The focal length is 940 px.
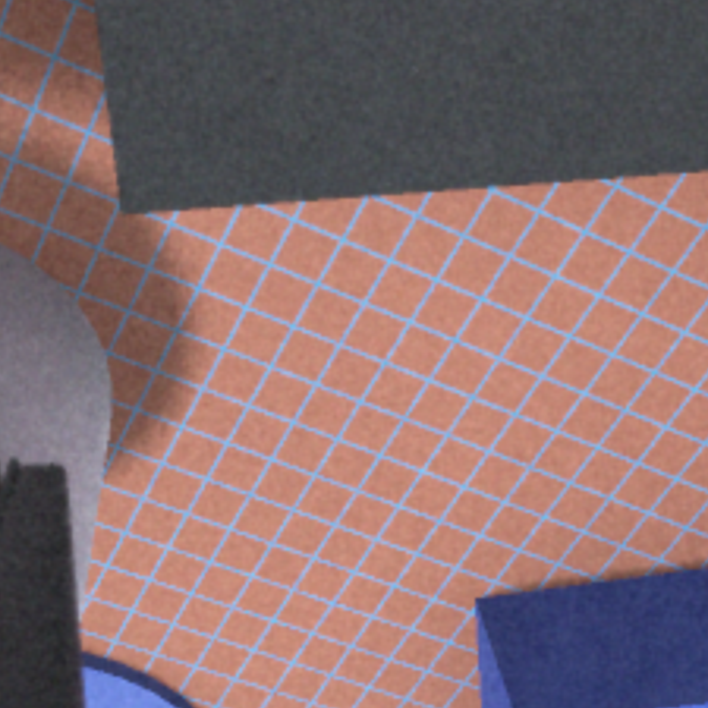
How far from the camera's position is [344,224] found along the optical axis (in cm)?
17.1

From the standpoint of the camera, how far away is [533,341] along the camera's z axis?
7.51 inches

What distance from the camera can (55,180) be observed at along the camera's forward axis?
0.159m

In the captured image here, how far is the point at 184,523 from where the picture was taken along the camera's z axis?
203 mm

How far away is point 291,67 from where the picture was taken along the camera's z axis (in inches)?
4.53

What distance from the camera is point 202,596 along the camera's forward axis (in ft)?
0.705
